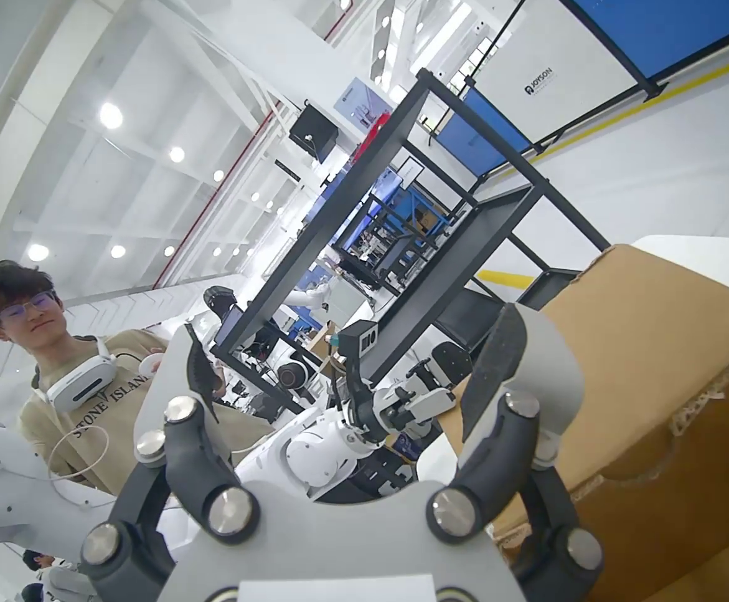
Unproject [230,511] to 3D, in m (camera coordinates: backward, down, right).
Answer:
(-0.061, 0.043, -0.028)

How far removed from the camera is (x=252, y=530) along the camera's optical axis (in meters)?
0.060

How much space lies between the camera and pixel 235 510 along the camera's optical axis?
6.1 centimetres

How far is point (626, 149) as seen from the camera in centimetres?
188.8

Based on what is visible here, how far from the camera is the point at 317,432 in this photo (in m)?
0.403

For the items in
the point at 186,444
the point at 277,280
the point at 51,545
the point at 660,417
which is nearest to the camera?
the point at 186,444

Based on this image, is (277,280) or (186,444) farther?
(277,280)

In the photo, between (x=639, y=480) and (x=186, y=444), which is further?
(x=639, y=480)

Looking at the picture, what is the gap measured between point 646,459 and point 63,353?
3.930 ft

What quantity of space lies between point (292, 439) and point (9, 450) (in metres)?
0.355

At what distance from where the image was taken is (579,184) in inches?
84.29

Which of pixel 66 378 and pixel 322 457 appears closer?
pixel 322 457

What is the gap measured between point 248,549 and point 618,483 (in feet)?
0.723

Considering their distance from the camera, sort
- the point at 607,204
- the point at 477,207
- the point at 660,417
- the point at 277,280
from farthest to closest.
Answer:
the point at 607,204 > the point at 477,207 > the point at 277,280 > the point at 660,417

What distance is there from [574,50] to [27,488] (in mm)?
3329

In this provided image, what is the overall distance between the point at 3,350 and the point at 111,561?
19.317 feet

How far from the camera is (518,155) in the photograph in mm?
623

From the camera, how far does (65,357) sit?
2.617 feet

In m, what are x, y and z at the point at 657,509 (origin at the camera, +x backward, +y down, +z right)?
(-0.178, 0.127, 0.179)

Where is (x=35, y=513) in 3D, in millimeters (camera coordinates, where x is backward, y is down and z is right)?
(-338, 270, -417)

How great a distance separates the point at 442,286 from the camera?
74.2 cm

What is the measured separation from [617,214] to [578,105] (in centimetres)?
151.1

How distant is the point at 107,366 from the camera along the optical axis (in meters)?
0.791
